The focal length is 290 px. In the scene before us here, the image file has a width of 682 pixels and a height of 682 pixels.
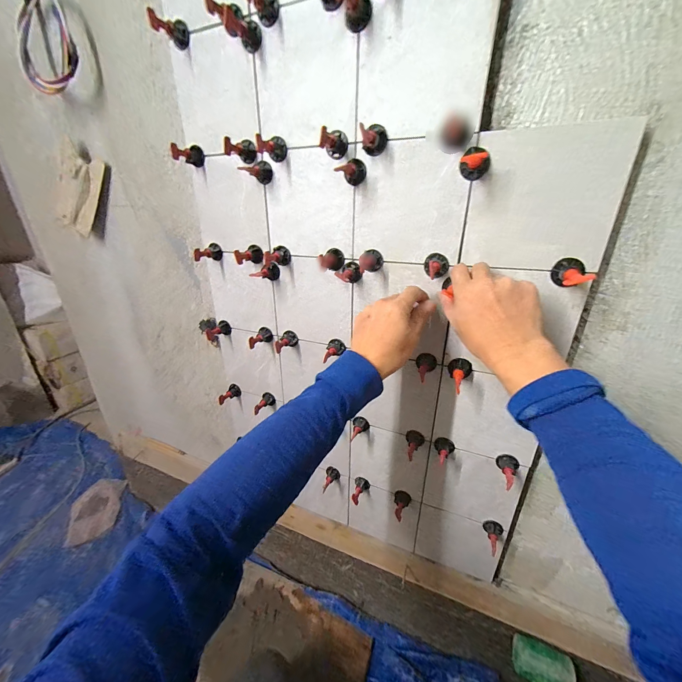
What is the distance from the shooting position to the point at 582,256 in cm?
33.8

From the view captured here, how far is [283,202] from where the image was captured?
1.502ft

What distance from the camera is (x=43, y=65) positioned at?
533 mm

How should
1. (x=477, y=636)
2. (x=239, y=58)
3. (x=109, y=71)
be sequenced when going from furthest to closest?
(x=477, y=636) → (x=109, y=71) → (x=239, y=58)

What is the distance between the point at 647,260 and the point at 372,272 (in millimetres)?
320

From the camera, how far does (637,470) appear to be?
225 mm

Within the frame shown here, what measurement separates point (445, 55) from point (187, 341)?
687mm

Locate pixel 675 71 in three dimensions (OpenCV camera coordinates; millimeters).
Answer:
(318, -256, 279)

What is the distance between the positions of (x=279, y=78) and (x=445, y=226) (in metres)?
0.300

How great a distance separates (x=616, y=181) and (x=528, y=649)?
32.93 inches

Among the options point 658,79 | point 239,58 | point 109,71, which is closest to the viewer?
point 658,79

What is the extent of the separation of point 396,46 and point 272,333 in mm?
436

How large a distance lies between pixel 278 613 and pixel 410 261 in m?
1.020

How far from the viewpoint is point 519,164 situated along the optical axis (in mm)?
332

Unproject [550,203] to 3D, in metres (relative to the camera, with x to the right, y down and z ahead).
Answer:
(0.241, -0.158, 0.337)

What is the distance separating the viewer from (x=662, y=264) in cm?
33.0

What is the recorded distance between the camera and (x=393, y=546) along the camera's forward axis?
64.3cm

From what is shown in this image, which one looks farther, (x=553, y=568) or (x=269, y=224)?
(x=553, y=568)

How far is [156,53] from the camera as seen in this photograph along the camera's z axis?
46.8 centimetres

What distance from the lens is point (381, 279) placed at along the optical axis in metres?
0.440

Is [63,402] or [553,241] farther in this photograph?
[63,402]

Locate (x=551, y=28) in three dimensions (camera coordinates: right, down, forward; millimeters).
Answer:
(215, -318, 298)

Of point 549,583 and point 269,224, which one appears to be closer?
point 269,224
